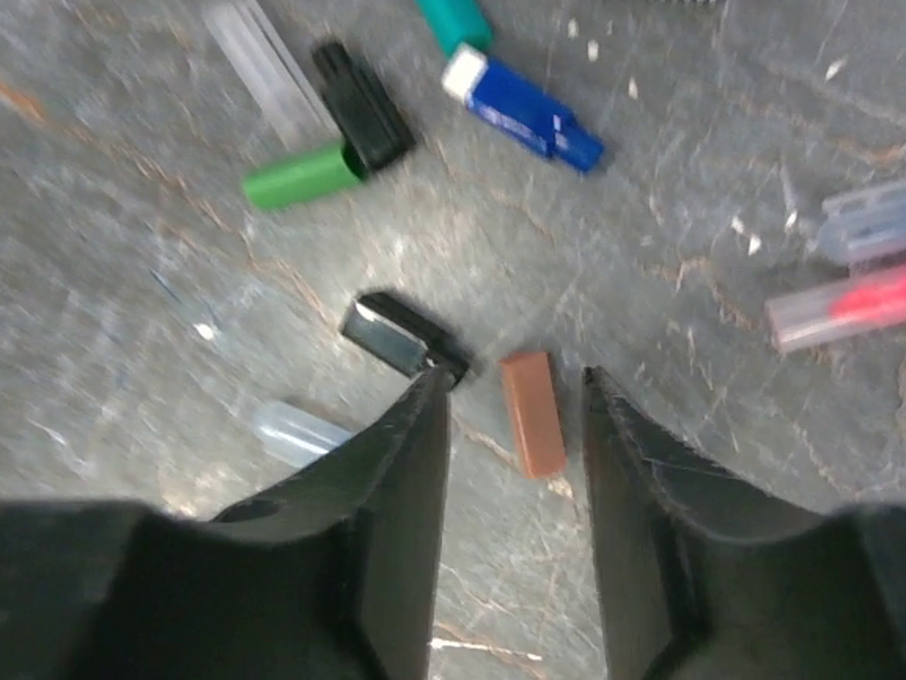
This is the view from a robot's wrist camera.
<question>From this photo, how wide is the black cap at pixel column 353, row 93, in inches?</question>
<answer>0.6 in.</answer>
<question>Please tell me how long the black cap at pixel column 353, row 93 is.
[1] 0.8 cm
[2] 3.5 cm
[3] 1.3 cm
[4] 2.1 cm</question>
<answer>2</answer>
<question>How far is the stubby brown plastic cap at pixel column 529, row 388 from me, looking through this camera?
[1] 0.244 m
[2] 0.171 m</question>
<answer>2</answer>
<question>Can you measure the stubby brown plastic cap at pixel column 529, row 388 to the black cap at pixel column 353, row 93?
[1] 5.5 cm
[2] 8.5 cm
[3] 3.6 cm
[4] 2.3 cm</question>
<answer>2</answer>
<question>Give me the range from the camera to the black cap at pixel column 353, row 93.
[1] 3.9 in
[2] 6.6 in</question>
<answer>2</answer>
